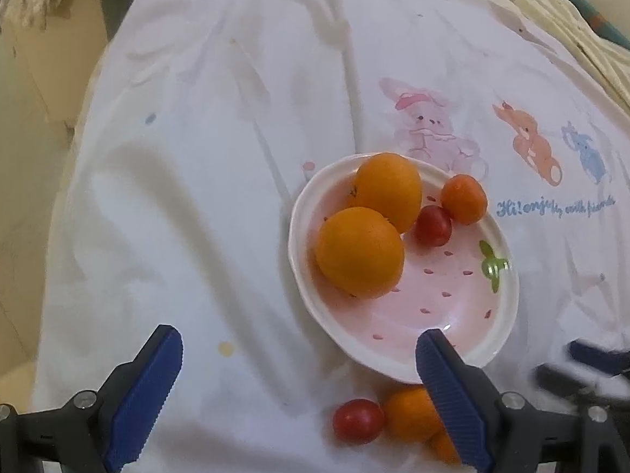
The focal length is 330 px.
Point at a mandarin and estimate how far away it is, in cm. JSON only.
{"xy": [462, 200], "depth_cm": 25.2}
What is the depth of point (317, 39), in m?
0.360
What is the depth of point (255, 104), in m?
0.291
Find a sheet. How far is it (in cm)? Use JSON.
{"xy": [215, 138], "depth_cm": 25.6}
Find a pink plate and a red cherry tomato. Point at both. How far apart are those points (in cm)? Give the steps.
Pink plate: pixel (470, 329), depth ≈ 23.4 cm
Red cherry tomato: pixel (433, 225), depth ≈ 25.9 cm
Gap across the image ≈ 8.6 cm
Depth gap = 25.9 - 23.4 = 2.5 cm
Total distance = √(gap across the image² + depth gap²) = √(8.6² + 2.5²) = 9.0 cm
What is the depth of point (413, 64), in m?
0.388
